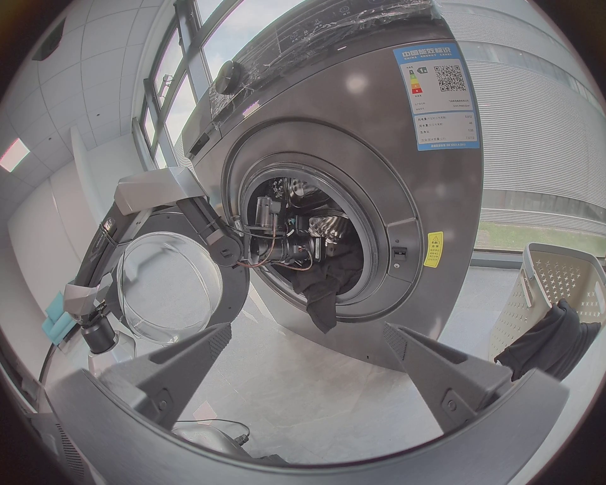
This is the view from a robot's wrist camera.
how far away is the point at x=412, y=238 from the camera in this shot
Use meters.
Close to 0.192 meters.

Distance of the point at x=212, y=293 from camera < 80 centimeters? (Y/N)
Y

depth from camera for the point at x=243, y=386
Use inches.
Roughly 19.0 inches from the viewpoint.

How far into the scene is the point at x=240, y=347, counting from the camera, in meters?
Depth: 0.653 meters.

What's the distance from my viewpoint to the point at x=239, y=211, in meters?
Its depth is about 0.389 meters.

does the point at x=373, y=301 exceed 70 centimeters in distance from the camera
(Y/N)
N

